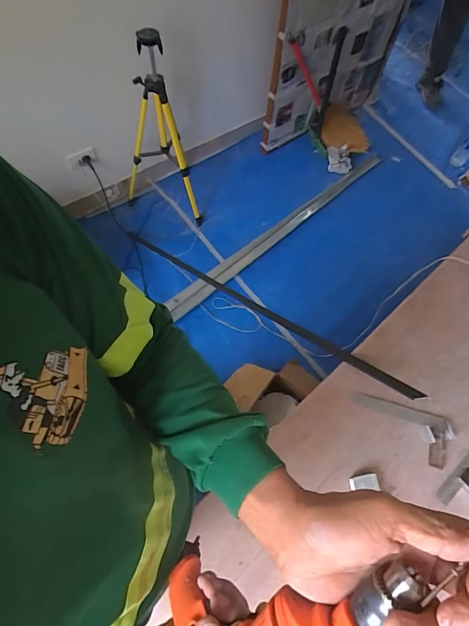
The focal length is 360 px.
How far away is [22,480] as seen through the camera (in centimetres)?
22.4

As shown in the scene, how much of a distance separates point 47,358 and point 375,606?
0.27 meters

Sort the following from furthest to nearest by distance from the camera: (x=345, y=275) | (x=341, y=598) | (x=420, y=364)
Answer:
(x=345, y=275) > (x=420, y=364) > (x=341, y=598)

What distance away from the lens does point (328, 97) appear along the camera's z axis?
6.087 ft

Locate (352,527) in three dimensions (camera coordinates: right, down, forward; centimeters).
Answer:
(7.9, 14.3, 24.3)

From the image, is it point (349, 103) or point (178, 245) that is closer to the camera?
point (178, 245)

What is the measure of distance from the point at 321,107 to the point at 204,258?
102.3 cm

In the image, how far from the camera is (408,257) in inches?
68.06

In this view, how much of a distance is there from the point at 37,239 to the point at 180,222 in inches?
63.37

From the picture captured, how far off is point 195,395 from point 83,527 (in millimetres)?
138

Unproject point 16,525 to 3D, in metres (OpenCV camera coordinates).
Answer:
(-0.134, 0.130, 0.223)

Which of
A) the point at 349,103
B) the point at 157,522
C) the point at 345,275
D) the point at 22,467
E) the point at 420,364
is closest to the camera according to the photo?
the point at 22,467

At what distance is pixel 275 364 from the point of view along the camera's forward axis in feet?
5.30

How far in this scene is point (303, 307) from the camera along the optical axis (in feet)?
5.49

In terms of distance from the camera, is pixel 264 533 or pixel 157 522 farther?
pixel 157 522

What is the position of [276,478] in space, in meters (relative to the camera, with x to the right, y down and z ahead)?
(0.035, 0.135, 0.297)

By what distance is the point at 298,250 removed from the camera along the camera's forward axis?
1.74 meters

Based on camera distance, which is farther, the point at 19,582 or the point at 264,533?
the point at 264,533

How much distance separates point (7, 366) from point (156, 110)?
4.805ft

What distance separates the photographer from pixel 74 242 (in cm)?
28.0

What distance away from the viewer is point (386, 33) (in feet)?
5.54

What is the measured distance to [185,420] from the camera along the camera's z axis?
13.54 inches

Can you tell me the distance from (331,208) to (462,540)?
1.75 m
